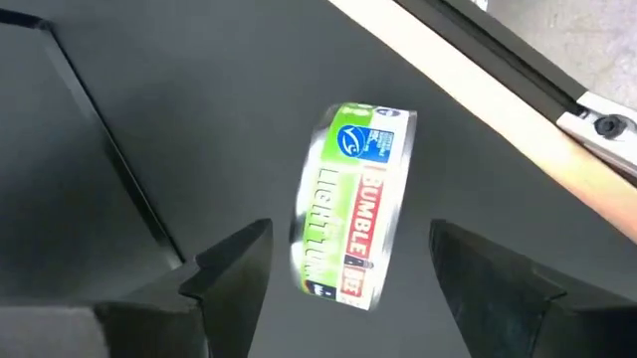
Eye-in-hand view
(1) width of the green-labelled tin in centimeters? No need to be exact. Say it as you would aloud.
Solution: three centimetres
(2) Length of the straight line joining the wooden strip near (518, 109) and the green-labelled tin near (353, 203) in centimeters? No need to be exact. Say it as you would aloud.
Solution: eleven centimetres
(3) Along its longest axis, how long is the green-labelled tin in centimeters? No need to be exact. Say it as you would aloud.
Solution: seven centimetres
